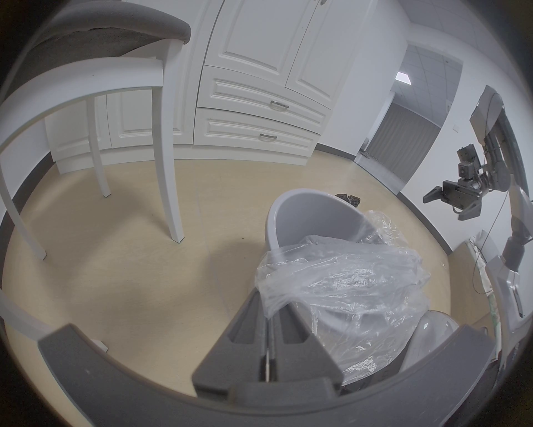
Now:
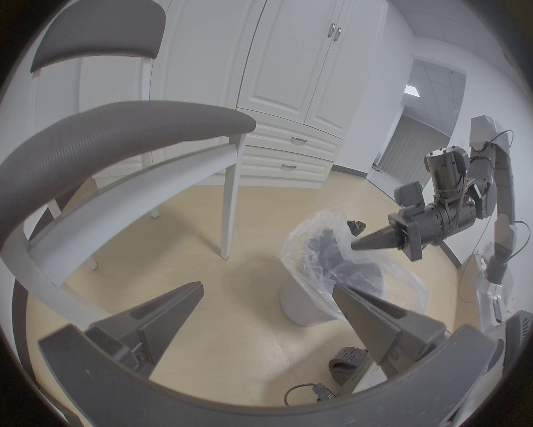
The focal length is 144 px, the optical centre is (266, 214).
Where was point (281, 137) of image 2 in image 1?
[258, 101]
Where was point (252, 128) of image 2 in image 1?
[184, 31]
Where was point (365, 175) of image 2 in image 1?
[353, 158]
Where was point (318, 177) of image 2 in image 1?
[302, 152]
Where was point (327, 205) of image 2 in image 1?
[312, 182]
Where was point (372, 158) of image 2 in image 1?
[360, 143]
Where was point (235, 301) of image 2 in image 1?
[186, 299]
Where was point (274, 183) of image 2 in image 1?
[252, 157]
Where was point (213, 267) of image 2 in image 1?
[161, 253]
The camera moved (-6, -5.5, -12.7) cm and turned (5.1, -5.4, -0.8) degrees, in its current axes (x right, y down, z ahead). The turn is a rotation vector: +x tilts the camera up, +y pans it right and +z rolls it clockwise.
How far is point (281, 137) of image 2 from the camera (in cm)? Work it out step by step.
Same point in image 1: (258, 101)
Lens distortion: too large to triangulate
Depth ≈ 75.2 cm
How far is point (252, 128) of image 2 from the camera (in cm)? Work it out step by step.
Same point in image 1: (184, 31)
Lens distortion: too large to triangulate
Depth ≈ 22.8 cm
